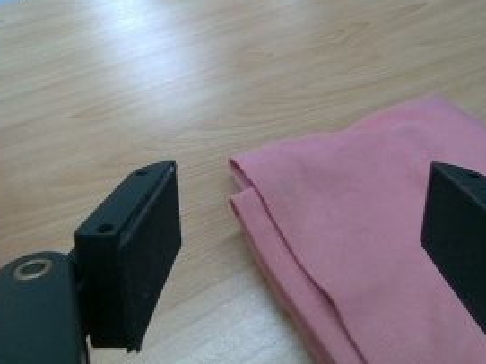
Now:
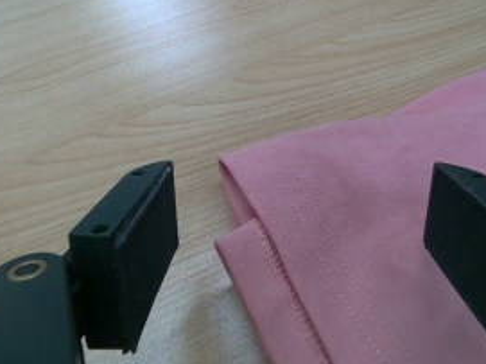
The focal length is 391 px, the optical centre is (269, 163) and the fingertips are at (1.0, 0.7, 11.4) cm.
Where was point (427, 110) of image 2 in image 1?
[360, 128]
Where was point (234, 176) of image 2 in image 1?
[239, 166]
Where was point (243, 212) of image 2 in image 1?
[245, 186]
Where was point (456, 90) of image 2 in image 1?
[380, 117]
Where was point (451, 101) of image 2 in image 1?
[375, 123]
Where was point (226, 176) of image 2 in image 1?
[234, 168]
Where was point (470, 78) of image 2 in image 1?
[390, 109]
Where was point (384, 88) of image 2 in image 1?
[337, 118]
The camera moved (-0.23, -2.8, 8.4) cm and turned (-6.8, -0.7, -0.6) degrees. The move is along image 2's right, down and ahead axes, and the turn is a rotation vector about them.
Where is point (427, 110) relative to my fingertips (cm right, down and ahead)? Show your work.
Same point in image 1: (360, 128)
Lens distortion: small
Without the rotation = (360, 128) rotated by (6.8, 0.7, 0.6) degrees = (367, 81)
Disparity in x = 367 − 427 = -60 px
Pixels from centre = 367 − 269 = 98 px
Depth = (focal length × move right − pixels from centre × move ahead) / disparity = (391 × (-0.23) − 98 × 8.4) / (-60) = (-89.93 − 823.2) / (-60) = -913.13 / (-60) = 15.2 cm
Right of the camera = (x − centre x) × depth / focal length = (427 − 269) × 15.2 / 391 = 6.1 cm
Down from the camera = (y − centre y) × depth / focal length = (110 − 163) × 15.2 / 391 = -2.1 cm
From the fingertips = (right, down, depth) − fingertips = (6.1, -2.1, 15.2) − (1.0, 0.7, 11.4) = (5.1, -2.8, 3.8) cm
If I closed now, would that point be between the fingertips? no
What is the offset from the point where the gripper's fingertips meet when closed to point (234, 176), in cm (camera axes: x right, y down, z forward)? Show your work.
Same point in image 1: (239, 166)
Lens distortion: small
Without the rotation = (239, 166) rotated by (6.8, 0.7, 0.6) degrees = (244, 119)
Disparity in y = 119 − 176 = -57 px
Pixels from centre = 119 − 163 = -44 px
Depth = (focal length × move down − pixels from centre × move ahead) / disparity = (391 × (-2.8) − (-44) × 8.4) / (-57) = (-1094.8 − (-369.6)) / (-57) = -725.2 / (-57) = 12.7 cm
Right of the camera = (x − centre x) × depth / focal length = (234 − 269) × 12.7 / 391 = -1.1 cm
Down from the camera = (y − centre y) × depth / focal length = (176 − 163) × 12.7 / 391 = 0.4 cm
From the fingertips = (right, down, depth) − fingertips = (-1.1, 0.4, 12.7) − (1.0, 0.7, 11.4) = (-2.1, -0.3, 1.3) cm
If I closed now, would that point be between the fingertips? maybe
